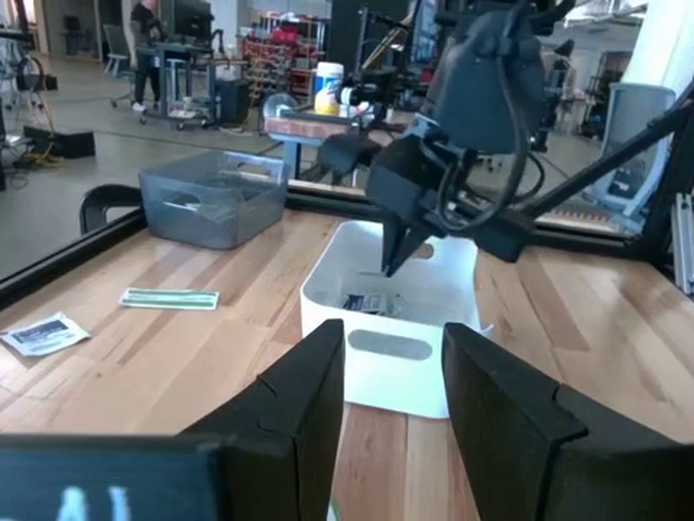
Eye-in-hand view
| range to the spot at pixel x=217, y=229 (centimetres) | 57.6 |
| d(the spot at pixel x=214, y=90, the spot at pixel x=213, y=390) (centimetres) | 452.6 |
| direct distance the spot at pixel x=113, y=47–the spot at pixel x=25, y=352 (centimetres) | 521.2 |
